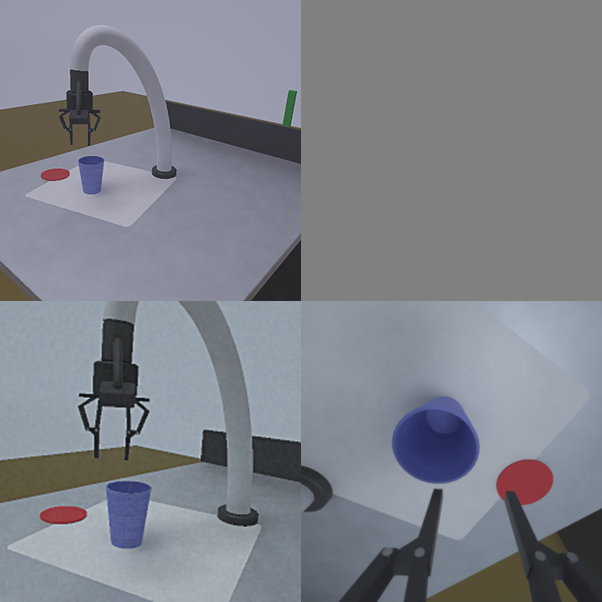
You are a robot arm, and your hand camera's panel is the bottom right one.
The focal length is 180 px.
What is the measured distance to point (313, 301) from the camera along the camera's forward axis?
0.207m

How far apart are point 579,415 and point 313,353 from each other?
36.2 cm

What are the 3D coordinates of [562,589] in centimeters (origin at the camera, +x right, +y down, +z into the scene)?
(132.3, 164.2, 203.3)

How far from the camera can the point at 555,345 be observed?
0.691 ft

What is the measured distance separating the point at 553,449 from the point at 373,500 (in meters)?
0.330

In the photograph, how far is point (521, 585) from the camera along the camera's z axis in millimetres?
2009

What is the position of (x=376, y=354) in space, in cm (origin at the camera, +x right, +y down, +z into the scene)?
(-9.2, -12.0, 22.8)

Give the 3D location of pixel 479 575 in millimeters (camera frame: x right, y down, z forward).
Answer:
(309, 1355, 1933)

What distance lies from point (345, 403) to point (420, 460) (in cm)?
14.8

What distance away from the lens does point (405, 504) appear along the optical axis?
344 mm

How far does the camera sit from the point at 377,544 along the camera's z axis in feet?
1.330

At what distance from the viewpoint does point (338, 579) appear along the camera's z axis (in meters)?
0.478

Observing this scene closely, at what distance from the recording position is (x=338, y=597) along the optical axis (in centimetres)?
52.4

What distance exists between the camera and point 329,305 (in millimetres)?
207

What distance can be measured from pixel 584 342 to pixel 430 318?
0.187m

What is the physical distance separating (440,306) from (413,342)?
4.8cm

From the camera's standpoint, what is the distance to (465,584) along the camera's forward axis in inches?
79.71
